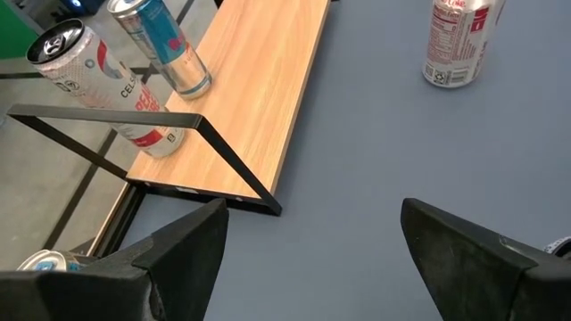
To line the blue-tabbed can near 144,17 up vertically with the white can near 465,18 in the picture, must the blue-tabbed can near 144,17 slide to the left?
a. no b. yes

a

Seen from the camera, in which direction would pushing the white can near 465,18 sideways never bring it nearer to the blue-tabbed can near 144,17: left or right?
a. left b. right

b

